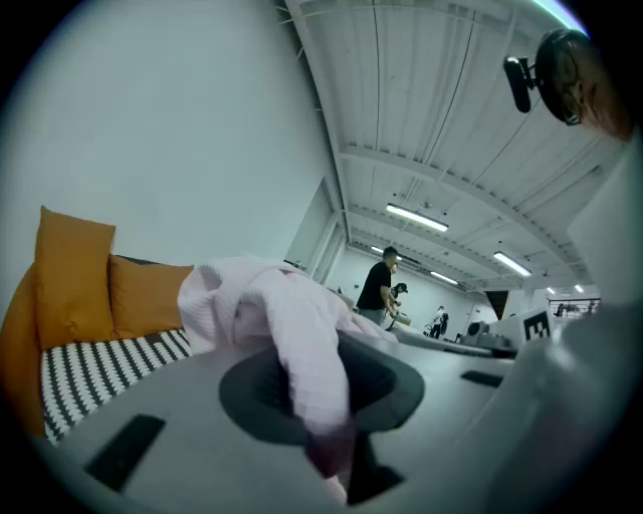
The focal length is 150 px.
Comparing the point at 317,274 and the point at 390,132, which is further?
the point at 317,274

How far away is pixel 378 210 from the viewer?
10.915ft

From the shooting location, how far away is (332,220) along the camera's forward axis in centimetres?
364.8

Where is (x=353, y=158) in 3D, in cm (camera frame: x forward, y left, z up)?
(192.7, -46.6, 142.5)

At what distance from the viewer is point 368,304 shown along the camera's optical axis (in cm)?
163.5

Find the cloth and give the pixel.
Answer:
(300, 352)

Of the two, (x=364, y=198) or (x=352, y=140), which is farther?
(x=364, y=198)

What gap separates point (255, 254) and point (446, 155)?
2.552 meters

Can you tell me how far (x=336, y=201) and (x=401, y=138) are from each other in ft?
6.101

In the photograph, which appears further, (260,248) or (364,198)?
(364,198)

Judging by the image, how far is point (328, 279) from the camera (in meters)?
4.397

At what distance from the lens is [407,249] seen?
4.293m

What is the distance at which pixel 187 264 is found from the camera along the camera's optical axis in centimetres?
84.7

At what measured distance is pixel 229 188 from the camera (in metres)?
0.957

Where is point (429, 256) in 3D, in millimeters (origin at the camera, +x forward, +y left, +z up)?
(4096, -3359, 16)

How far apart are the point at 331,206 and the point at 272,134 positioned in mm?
2501

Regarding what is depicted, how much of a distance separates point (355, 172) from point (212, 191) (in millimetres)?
2363

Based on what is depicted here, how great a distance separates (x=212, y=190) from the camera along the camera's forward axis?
33.14 inches
